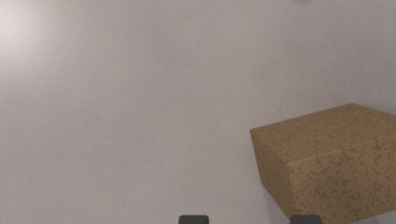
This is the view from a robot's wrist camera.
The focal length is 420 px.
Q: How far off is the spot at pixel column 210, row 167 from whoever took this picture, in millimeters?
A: 274
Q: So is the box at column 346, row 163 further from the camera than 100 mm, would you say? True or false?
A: true
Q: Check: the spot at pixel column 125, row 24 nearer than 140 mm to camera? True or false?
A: false
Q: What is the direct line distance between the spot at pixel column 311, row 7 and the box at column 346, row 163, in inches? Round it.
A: 5
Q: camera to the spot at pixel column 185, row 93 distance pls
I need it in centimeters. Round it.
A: 26
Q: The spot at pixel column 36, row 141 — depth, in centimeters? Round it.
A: 26
